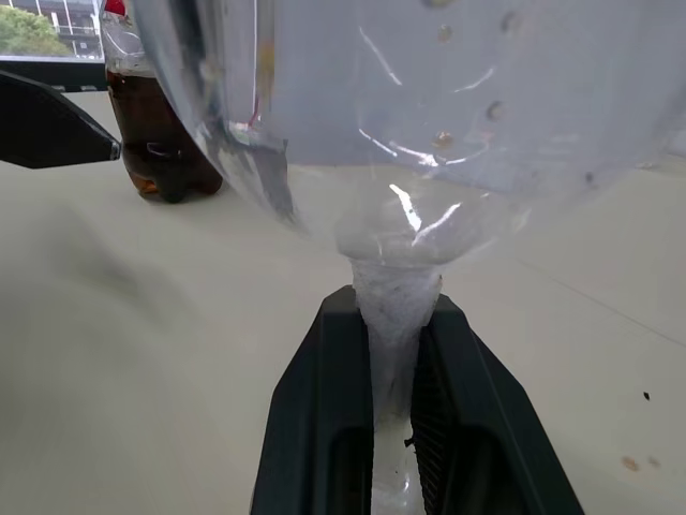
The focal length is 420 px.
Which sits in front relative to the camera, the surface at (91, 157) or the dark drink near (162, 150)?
surface at (91, 157)
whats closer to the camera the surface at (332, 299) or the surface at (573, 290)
surface at (332, 299)
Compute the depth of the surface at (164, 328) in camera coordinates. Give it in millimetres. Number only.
184
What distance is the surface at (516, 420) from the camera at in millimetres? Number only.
61
